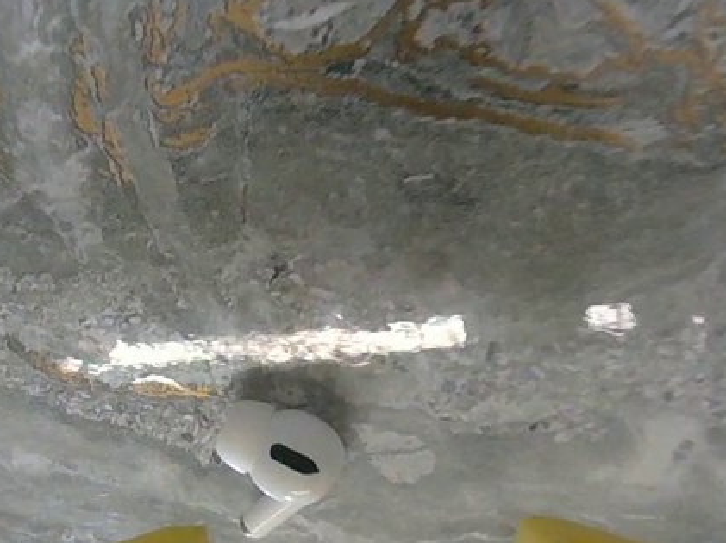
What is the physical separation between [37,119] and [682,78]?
9.0 centimetres

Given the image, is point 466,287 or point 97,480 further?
point 97,480

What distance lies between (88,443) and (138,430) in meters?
0.011

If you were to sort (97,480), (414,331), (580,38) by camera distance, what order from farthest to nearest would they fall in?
(97,480) → (414,331) → (580,38)

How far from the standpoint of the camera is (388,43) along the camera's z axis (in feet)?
0.295

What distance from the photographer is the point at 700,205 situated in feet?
0.319

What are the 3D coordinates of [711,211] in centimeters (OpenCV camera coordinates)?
(5.0, -0.9, 9.7)

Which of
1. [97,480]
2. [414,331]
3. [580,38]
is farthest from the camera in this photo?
[97,480]

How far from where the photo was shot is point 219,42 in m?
0.091

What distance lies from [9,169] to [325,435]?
0.065 meters

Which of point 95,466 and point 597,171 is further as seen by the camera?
point 95,466

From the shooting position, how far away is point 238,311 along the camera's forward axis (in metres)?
0.111

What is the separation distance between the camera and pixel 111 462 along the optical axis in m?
0.129

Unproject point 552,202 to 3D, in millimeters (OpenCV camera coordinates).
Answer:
(28, -10, 98)

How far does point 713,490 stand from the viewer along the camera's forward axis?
12.1 centimetres

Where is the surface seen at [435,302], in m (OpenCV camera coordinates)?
(0.011, 0.005, 0.107)

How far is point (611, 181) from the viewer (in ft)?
0.317

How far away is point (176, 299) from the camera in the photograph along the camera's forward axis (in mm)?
111

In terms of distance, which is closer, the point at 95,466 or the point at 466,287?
the point at 466,287

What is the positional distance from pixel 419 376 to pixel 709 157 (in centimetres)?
5.5

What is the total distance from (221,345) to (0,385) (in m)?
0.044

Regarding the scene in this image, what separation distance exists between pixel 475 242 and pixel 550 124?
0.066 feet

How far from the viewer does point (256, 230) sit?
0.341 ft
